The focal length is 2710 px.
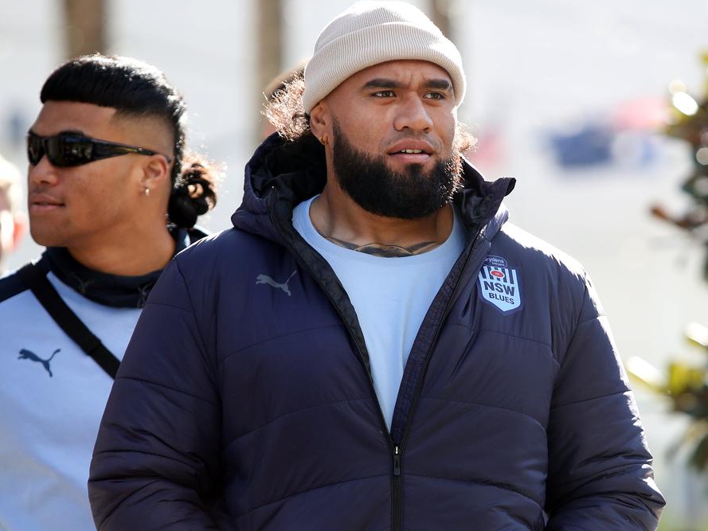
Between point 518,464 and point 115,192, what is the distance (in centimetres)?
215

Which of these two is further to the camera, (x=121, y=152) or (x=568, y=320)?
(x=121, y=152)

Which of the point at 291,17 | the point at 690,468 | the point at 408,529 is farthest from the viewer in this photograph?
the point at 291,17

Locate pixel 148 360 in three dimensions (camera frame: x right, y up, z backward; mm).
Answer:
(-409, -189, -5400)

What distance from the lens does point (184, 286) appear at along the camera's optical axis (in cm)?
554

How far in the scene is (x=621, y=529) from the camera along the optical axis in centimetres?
540

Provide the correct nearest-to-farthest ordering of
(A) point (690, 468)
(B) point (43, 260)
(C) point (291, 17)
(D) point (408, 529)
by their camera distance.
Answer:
(D) point (408, 529) < (B) point (43, 260) < (A) point (690, 468) < (C) point (291, 17)

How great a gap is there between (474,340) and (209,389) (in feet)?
1.76

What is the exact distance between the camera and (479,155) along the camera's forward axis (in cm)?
5643

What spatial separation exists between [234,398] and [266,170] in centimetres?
104

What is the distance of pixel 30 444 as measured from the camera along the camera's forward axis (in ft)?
21.0

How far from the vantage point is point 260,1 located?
1021 inches

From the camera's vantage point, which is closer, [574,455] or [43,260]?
[574,455]

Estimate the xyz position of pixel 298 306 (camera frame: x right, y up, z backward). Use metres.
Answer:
(-0.11, -0.08, -5.39)

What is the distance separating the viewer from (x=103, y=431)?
538 centimetres

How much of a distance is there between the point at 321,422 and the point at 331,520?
0.70ft

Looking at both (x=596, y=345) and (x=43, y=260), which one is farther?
(x=43, y=260)

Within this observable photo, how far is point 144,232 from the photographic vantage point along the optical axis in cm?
720

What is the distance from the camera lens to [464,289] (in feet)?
17.9

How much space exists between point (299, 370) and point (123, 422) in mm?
370

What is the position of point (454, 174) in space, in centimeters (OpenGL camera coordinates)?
(22, 20, -590)

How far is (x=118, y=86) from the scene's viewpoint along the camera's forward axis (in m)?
7.30

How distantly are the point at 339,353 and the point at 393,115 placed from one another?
2.48ft
